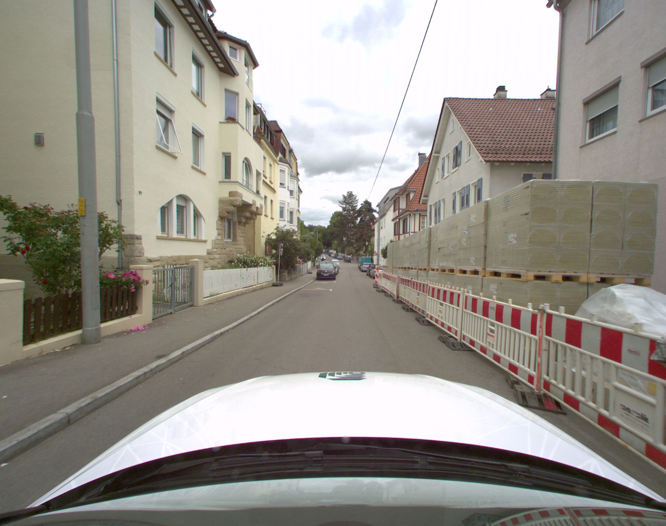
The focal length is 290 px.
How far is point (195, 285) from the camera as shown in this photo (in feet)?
29.2

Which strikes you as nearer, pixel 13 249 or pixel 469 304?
pixel 469 304

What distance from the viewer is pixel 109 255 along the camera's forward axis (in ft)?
30.0

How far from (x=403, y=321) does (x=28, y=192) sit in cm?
1215

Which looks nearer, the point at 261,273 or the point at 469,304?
the point at 469,304

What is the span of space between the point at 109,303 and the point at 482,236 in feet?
23.7

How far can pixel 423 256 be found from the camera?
9.20 meters

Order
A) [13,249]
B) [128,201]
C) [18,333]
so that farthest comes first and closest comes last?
[128,201], [13,249], [18,333]

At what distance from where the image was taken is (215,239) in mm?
14704

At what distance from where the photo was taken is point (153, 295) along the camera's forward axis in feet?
22.9

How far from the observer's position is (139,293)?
6.54 meters

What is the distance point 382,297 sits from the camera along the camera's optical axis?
43.8ft

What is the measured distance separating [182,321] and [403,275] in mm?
7628

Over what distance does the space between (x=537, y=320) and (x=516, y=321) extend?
1.54 feet

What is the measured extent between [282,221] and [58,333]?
79.9 ft

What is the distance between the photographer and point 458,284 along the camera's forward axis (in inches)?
241

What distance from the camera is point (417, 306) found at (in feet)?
28.3

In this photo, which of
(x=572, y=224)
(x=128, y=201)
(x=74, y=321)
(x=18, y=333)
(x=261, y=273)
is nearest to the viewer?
(x=572, y=224)

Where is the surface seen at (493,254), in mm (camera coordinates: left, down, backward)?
(-2673, -133, -4691)

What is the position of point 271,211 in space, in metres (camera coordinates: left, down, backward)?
(5.65, -4.62, -26.29)

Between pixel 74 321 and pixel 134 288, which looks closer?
pixel 74 321

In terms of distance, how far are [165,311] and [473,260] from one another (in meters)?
7.59

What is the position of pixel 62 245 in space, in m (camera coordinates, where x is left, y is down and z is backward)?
(5.38, -0.34, -5.77)
